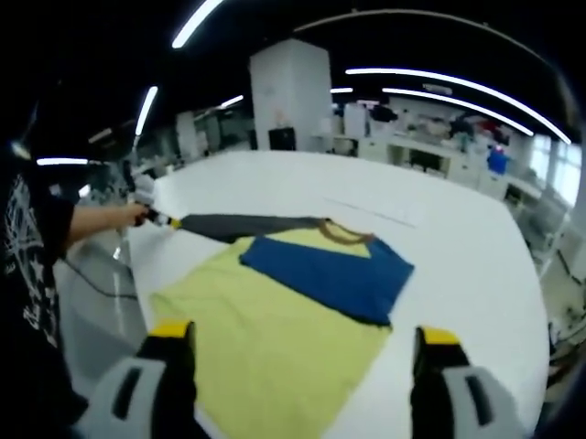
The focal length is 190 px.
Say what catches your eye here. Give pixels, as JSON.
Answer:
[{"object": "ceiling strip lights", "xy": [463, 82]}]

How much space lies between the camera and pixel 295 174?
850mm

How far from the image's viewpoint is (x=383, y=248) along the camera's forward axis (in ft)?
1.21

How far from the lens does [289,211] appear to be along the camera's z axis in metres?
0.54

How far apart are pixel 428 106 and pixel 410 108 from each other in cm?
65.9

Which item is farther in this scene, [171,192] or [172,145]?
[172,145]

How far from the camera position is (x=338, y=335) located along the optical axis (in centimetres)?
23.1

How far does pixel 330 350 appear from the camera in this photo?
0.700ft

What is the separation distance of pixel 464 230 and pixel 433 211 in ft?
0.41

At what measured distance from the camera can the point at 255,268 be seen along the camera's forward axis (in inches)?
13.76

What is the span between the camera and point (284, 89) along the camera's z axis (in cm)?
225.6

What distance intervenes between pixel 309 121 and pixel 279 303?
307.2 cm

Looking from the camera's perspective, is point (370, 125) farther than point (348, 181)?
Yes

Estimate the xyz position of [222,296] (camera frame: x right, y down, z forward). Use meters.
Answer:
(-0.132, 0.103, 0.297)

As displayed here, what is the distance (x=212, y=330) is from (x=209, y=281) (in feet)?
0.37

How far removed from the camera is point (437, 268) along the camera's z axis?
0.31 m

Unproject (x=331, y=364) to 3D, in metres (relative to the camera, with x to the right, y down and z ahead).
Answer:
(0.038, 0.158, 0.196)

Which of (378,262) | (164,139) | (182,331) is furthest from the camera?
(164,139)
